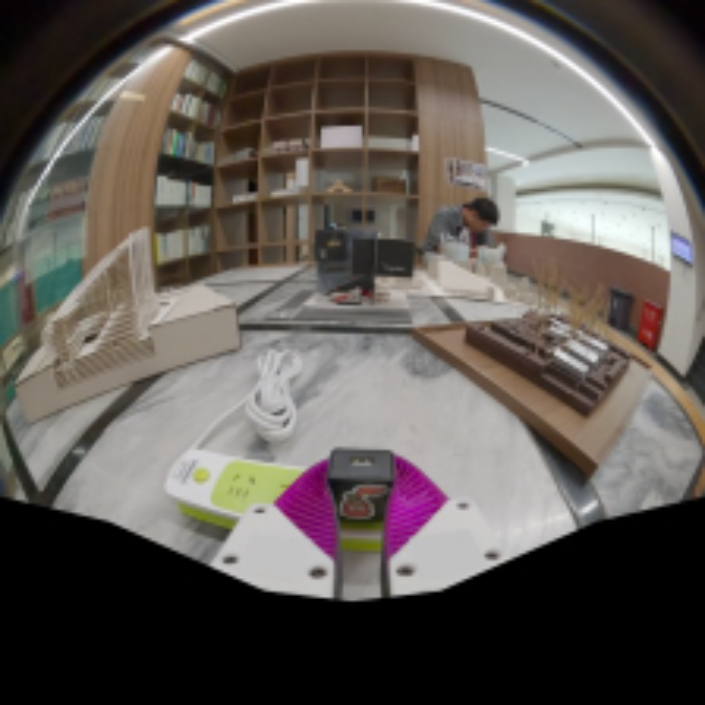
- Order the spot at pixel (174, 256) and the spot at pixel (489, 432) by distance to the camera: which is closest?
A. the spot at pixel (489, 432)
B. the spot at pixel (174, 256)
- A. the spot at pixel (489, 432)
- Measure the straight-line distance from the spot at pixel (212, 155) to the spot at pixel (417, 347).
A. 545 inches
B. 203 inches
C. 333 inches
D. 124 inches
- D. 124 inches
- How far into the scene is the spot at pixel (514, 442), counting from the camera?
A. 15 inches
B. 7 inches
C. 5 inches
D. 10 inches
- D. 10 inches
